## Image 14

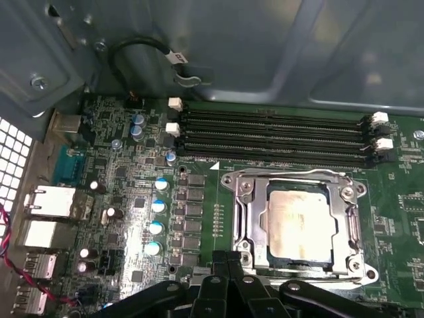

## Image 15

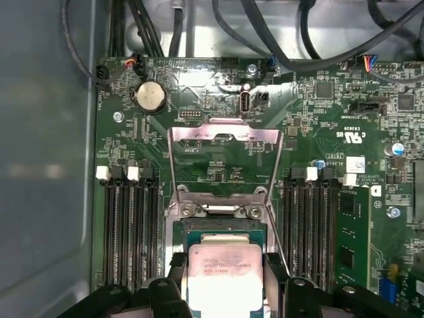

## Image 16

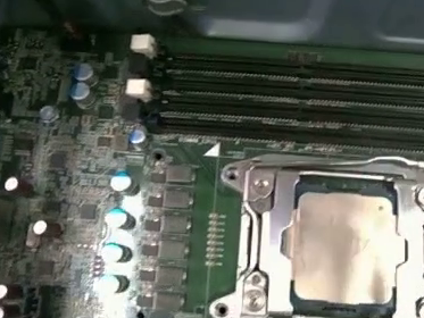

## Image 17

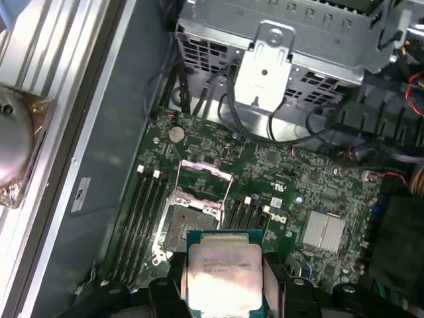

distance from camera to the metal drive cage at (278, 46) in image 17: 258 millimetres
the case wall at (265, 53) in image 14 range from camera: 159 millimetres
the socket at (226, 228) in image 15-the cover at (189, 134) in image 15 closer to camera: The cover
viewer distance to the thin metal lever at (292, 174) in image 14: 185 millimetres
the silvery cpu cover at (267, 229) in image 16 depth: 180 millimetres
